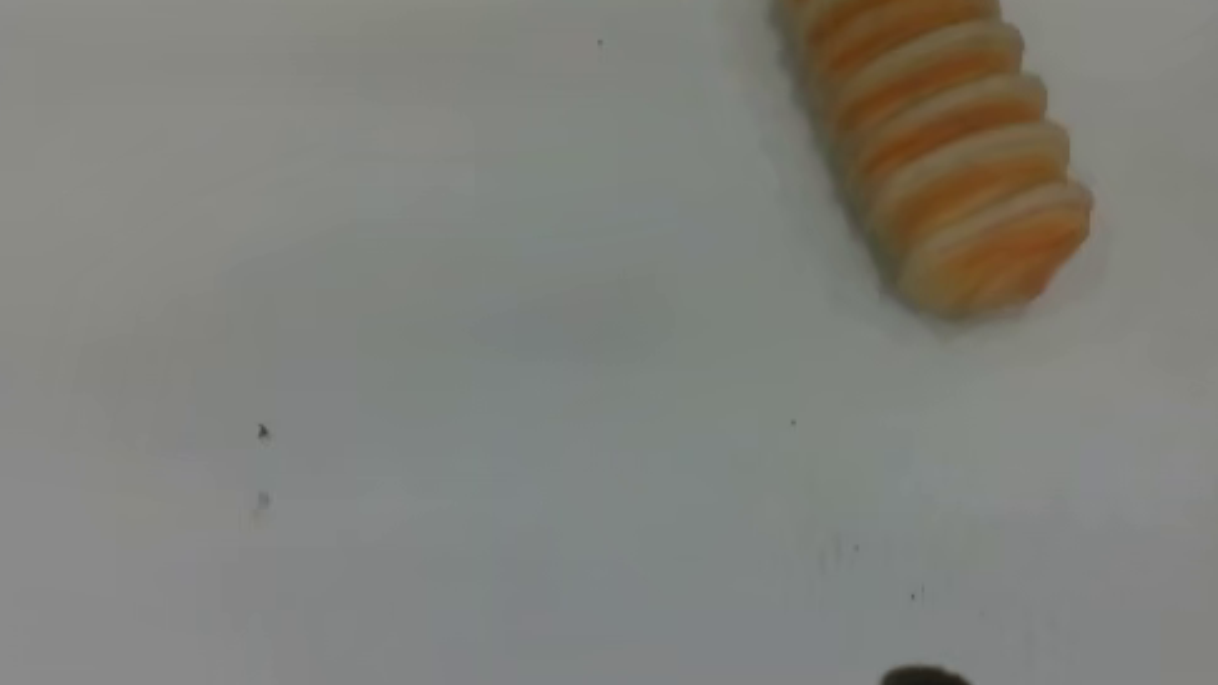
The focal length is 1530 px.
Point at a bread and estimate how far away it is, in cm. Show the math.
Location: (930, 86)
Edges: (819, 141), (1021, 45)
Apparent size = √((1021 − 819)² + (141 − 45)²) = 224 px
Actual size ≈ 6.6 cm
Distance from the camera = focal length × actual size / apparent size = 1530 × 6.6 / 224 = 45.1 cm
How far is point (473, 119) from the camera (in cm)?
48.8
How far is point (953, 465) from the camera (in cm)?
45.6
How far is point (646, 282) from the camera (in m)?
0.471
